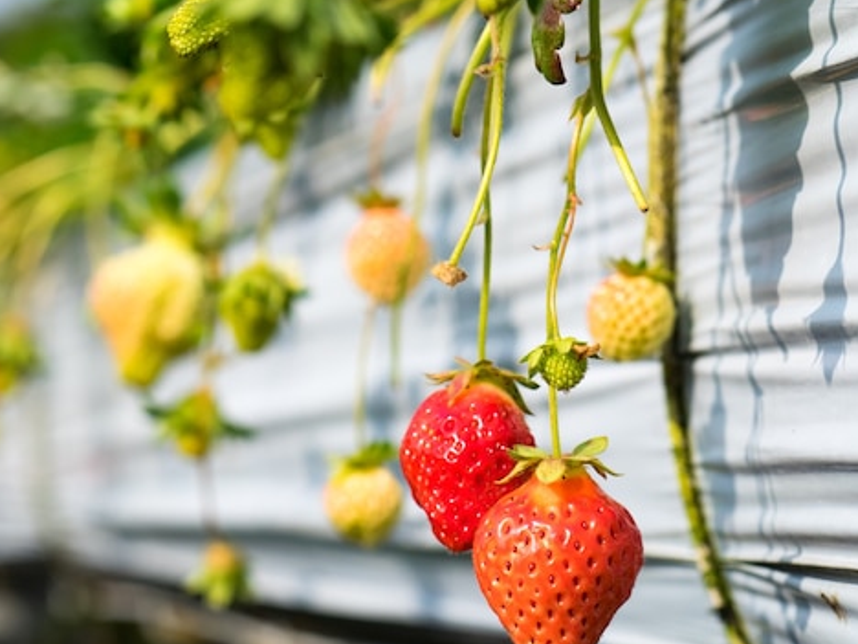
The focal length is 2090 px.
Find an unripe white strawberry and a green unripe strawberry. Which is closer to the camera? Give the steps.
Unripe white strawberry: at (149, 303), depth ≈ 59.6 cm
Green unripe strawberry: at (363, 496), depth ≈ 52.0 cm
Compare the depths: 52.0 < 59.6
Answer: green unripe strawberry
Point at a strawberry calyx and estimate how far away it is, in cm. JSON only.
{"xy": [484, 377], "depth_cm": 43.9}
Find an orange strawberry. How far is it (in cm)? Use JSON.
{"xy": [558, 562], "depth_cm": 41.1}
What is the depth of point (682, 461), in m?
0.491
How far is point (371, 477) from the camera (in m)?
0.524
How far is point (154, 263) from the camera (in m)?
0.602
